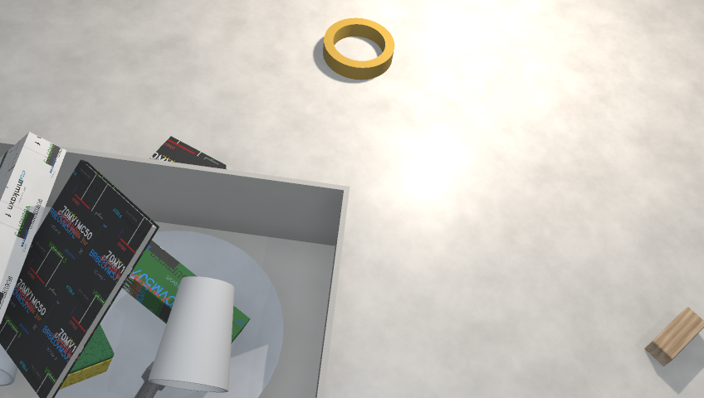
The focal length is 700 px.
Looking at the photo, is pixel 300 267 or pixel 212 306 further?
pixel 300 267

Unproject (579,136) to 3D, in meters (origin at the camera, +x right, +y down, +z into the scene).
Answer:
(0.320, -0.088, 0.979)

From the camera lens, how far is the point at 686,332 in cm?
79.2

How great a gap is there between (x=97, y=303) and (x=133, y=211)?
83mm

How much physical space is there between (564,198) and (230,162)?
1.437 feet

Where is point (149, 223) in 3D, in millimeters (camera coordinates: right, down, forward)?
(-170, 21, 585)

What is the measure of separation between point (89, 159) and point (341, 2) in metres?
0.510

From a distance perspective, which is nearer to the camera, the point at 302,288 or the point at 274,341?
the point at 274,341

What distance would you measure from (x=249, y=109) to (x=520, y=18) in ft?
1.538

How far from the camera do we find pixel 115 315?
0.753 meters

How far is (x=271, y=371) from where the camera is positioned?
719mm

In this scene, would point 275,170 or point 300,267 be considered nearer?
point 300,267

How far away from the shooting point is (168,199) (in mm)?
788

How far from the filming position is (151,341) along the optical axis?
741 millimetres

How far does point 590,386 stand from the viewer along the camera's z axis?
770mm

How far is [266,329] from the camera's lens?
29.51 inches

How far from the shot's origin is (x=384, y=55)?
3.272ft

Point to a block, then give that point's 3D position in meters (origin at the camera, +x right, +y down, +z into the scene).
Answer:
[675,337], at (0.365, 0.156, 0.788)

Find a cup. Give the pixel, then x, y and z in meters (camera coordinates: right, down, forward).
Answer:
[197,337], at (-0.143, 0.128, 0.644)
